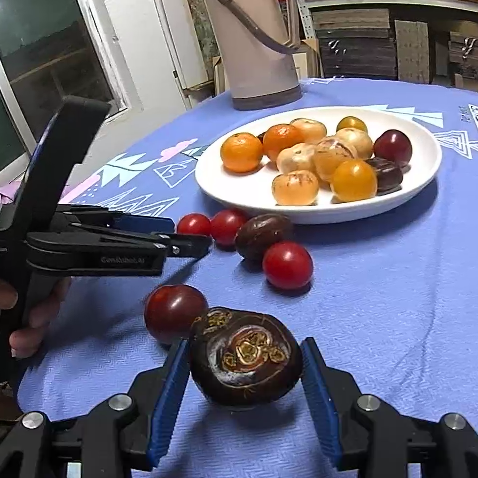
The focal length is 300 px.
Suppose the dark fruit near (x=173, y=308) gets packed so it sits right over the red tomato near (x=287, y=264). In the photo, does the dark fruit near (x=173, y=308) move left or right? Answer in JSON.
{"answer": "right"}

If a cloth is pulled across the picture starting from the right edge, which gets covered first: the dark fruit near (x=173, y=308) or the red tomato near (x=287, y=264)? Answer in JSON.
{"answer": "the red tomato"}

